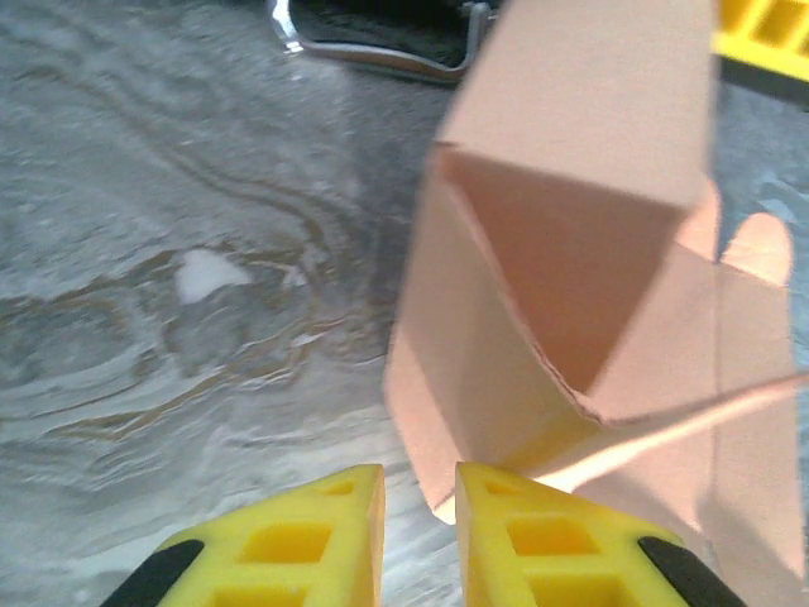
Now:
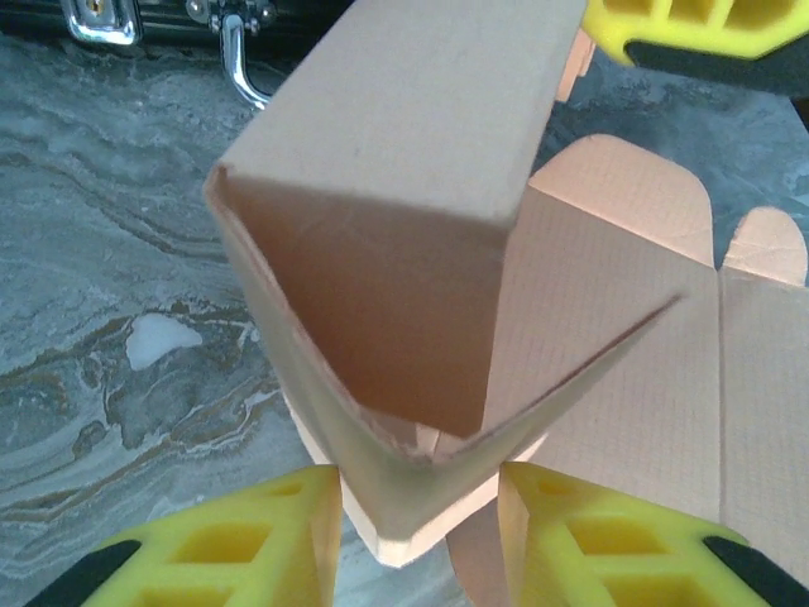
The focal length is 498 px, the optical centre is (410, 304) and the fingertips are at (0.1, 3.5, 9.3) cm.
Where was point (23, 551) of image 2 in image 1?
[92, 467]
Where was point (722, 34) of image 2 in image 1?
[790, 57]
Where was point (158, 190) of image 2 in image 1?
[199, 125]
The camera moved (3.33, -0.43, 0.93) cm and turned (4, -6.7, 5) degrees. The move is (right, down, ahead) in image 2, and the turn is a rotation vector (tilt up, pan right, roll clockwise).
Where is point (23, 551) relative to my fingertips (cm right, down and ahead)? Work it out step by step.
Same point in image 1: (92, 467)
Lens distortion: small
Corrected for the turn = (92, 467) rotated by (-4, 6.7, -5) degrees = (177, 519)
Parallax in x = 177 - 23 = 154 px
Pixels from centre = 177 - 410 = -233 px
Depth = (focal length * move right - pixels from centre * move ahead) / parallax = (498 * 3.33 - (-233) * 0.93) / 154 = (1658.34 - (-216.69)) / 154 = 1875.03 / 154 = 12.2 cm
Right of the camera = (x - centre x) * depth / focal length = (23 - 410) * 12.2 / 498 = -9.5 cm
Down from the camera = (y - centre y) * depth / focal length = (551 - 304) * 12.2 / 498 = 6.1 cm
Offset = (right, down, depth) - fingertips = (-9.5, 6.1, 12.2) - (0.1, 3.5, 9.3) = (-9.6, 2.6, 2.9) cm
Would closing now pinch that exact spot? no
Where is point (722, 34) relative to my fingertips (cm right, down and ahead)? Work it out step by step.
Same point in image 1: (790, 57)
Lens distortion: small
Corrected for the turn = (790, 57) rotated by (-4, 6.7, -5) degrees = (851, 41)
Parallax in x = 851 - 722 = 129 px
Pixels from centre = 851 - 410 = 441 px
Depth = (focal length * move right - pixels from centre * move ahead) / parallax = (498 * 3.33 - 441 * 0.93) / 129 = (1658.34 - 410.13) / 129 = 1248.21 / 129 = 9.7 cm
Right of the camera = (x - centre x) * depth / focal length = (722 - 410) * 9.7 / 498 = 6.1 cm
Down from the camera = (y - centre y) * depth / focal length = (34 - 304) * 9.7 / 498 = -5.3 cm
Offset = (right, down, depth) - fingertips = (6.1, -5.3, 9.7) - (0.1, 3.5, 9.3) = (6.0, -8.8, 0.4) cm
Would closing now pinch that exact spot? no
